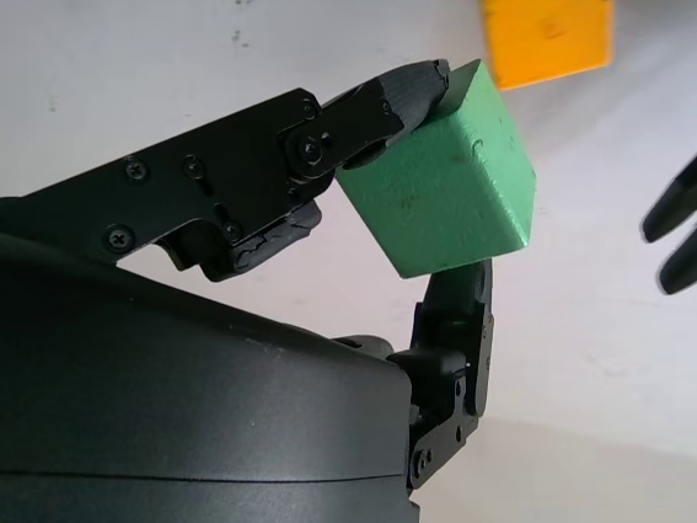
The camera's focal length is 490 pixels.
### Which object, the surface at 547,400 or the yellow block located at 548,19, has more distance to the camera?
The surface at 547,400, by depth.

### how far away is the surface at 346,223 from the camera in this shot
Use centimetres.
42.9cm from the camera.

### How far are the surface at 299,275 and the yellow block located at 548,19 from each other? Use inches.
It comes to 14.1in.

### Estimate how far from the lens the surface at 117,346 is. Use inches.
It's about 2.2in away.

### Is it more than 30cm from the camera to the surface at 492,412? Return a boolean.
true

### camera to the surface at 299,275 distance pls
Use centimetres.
Close to 49.9cm.

